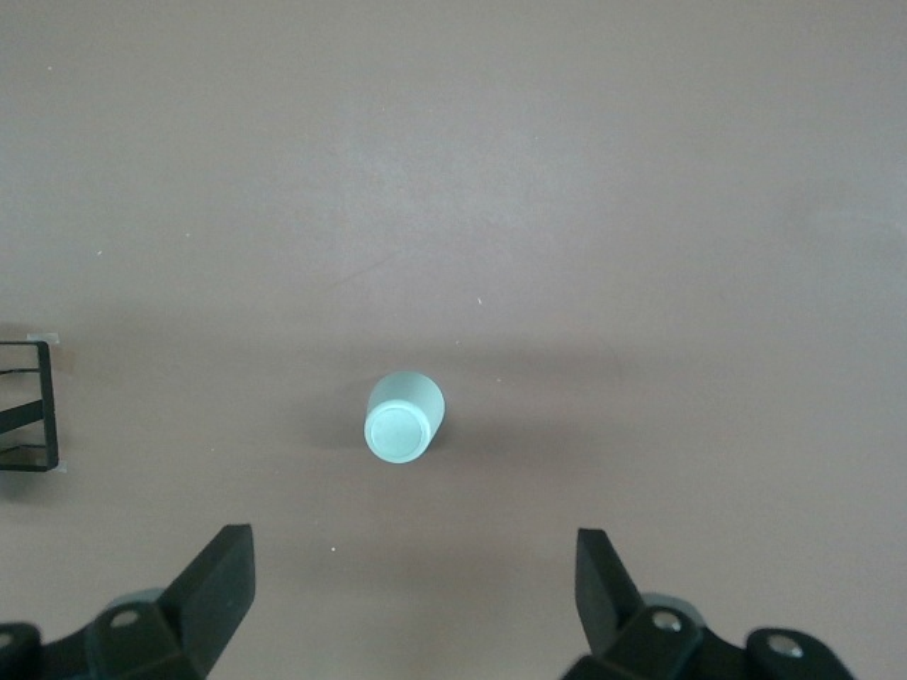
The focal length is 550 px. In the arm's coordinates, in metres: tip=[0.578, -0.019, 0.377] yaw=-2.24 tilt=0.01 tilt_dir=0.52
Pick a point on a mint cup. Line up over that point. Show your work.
Mint cup: at (403, 420)
Where the gripper would land: (446, 359)
Offset right in the picture ~ -0.035 m
Offset up in the picture ~ -0.039 m
Picture right, in the arm's axes = (cos(yaw), sin(yaw)) = (cos(-2.24), sin(-2.24)) = (-0.620, -0.784)
Picture up, in the arm's axes = (-sin(yaw), cos(yaw)) = (0.784, -0.620)
Move = offset right * picture right + offset up * picture up = -0.035 * (-0.620, -0.784) + (-0.039) * (0.784, -0.620) = (-0.009, 0.052) m
Target = tip + move = (0.578, -0.019) + (-0.009, 0.052) = (0.569, 0.033) m
Distance to move = sqrt((-0.009)**2 + 0.052**2) = 0.053 m
Lined up already (within 0.02 m)? 0.053 >= 0.02, so no
